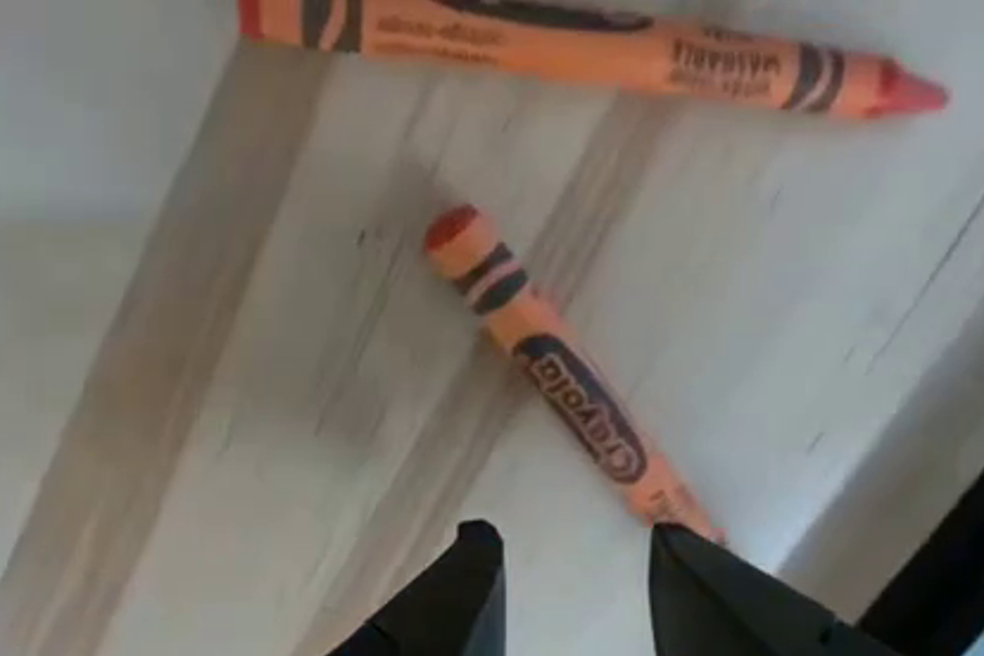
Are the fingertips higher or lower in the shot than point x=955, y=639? higher
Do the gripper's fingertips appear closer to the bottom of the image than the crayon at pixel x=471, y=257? yes
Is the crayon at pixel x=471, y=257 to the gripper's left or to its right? left
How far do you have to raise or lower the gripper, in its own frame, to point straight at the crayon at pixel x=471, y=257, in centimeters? up: 4.0
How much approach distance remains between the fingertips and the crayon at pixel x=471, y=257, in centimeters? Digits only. 0.8
